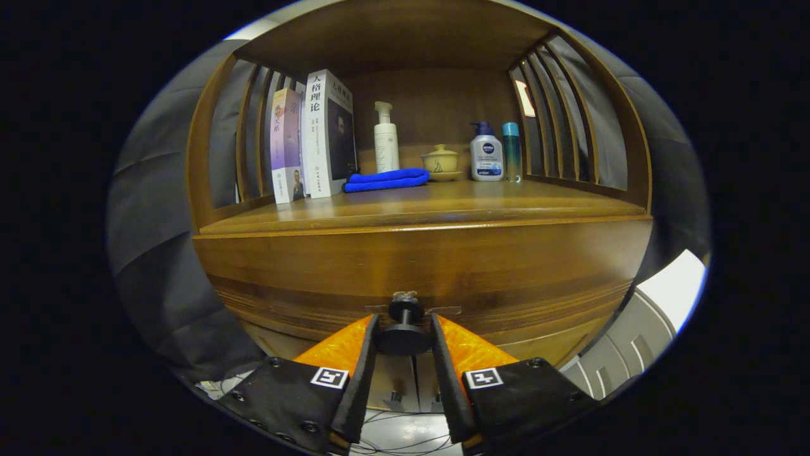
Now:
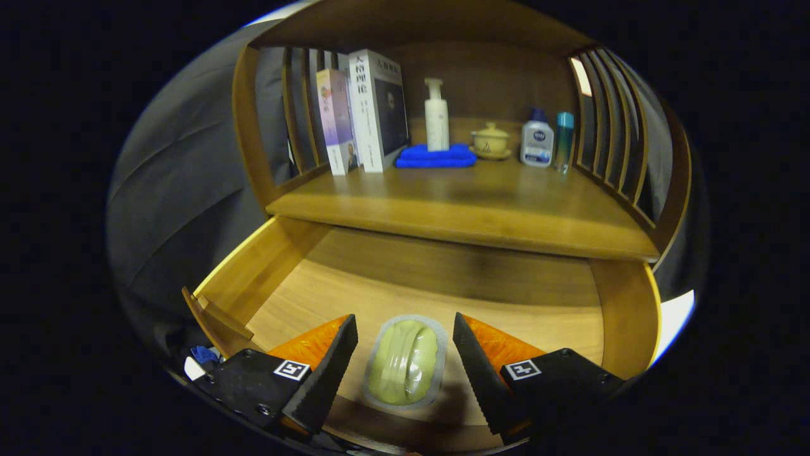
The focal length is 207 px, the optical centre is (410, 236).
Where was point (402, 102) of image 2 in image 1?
[351, 132]
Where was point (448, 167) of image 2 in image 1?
[401, 187]
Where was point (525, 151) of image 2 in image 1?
[476, 166]
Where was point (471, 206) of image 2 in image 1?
[439, 202]
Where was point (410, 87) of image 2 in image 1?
[360, 118]
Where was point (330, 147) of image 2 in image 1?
[276, 171]
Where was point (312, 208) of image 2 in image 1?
[249, 224]
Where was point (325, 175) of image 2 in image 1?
[268, 206]
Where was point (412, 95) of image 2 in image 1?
[362, 127]
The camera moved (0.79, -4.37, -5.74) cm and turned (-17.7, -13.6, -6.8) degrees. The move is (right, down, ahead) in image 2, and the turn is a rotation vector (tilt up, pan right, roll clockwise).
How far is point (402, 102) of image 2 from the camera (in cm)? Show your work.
In image 1: (351, 132)
Lens distortion: too large to triangulate
Depth by eye ≈ 35.2 cm
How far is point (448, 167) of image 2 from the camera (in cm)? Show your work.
In image 1: (401, 187)
Lens distortion: too large to triangulate
Depth by eye ≈ 32.2 cm
